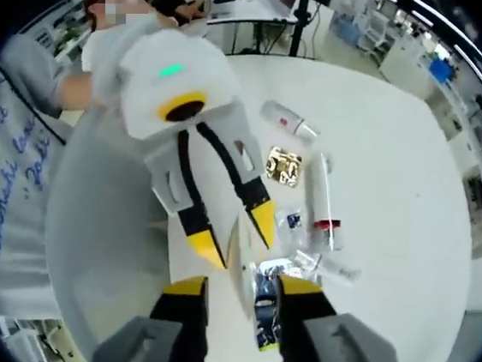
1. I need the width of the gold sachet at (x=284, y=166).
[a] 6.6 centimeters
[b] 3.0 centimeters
a
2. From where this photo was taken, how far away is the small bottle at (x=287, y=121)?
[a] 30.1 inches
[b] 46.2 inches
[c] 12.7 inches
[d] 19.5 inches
c
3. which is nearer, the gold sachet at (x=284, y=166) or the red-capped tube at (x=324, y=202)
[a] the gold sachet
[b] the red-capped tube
b
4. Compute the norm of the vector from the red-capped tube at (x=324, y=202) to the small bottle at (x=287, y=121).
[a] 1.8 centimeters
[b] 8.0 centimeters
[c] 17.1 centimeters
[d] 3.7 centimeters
c
